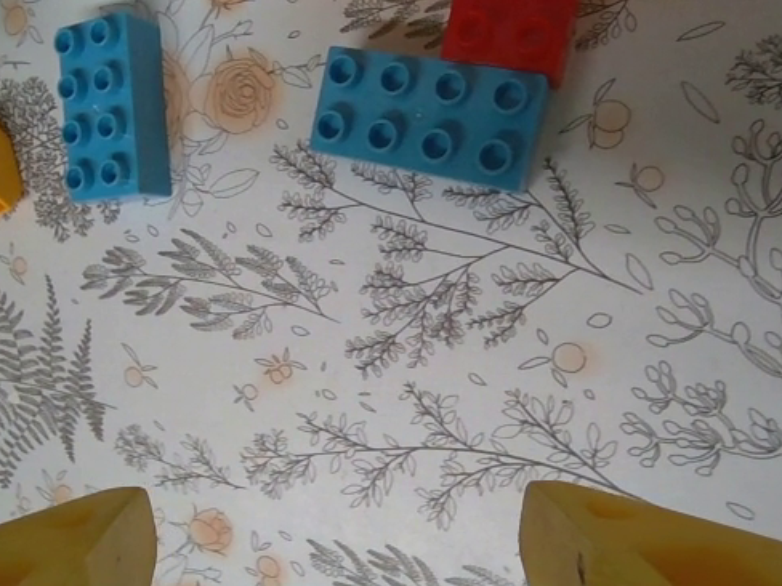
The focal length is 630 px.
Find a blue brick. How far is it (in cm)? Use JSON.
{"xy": [430, 116], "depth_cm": 17.4}
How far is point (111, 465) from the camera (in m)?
0.25
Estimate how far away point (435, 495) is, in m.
0.20
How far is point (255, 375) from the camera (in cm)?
22.3
